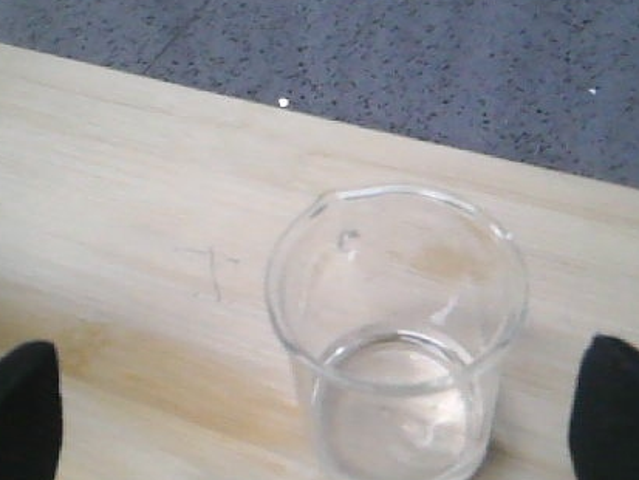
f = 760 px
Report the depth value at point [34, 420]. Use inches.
about 4.2 inches
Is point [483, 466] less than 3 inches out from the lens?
no
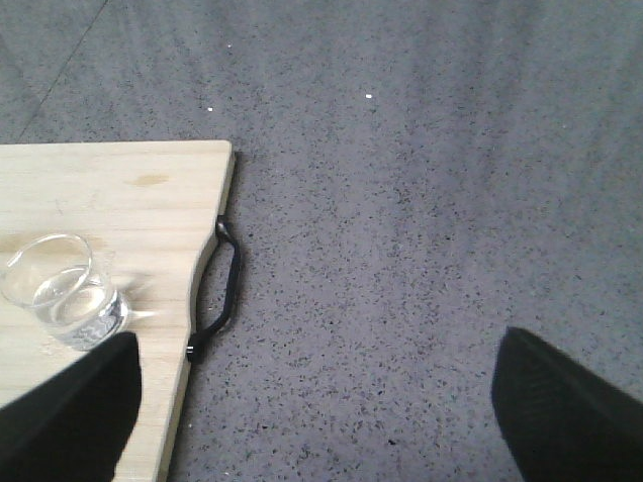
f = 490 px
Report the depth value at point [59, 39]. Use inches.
about 22.5 inches
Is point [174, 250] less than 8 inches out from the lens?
no
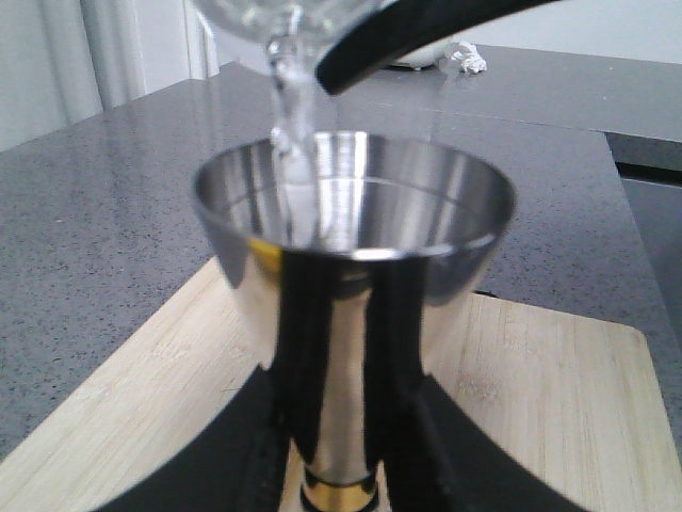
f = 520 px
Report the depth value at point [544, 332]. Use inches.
about 12.3 inches
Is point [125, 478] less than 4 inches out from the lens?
no
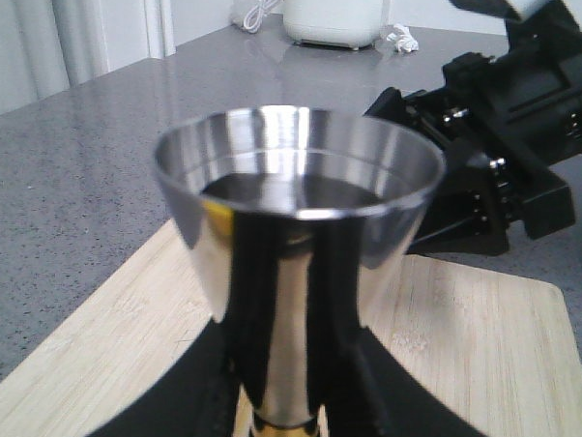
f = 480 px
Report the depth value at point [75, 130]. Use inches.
about 21.5 inches
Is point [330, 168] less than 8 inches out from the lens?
yes
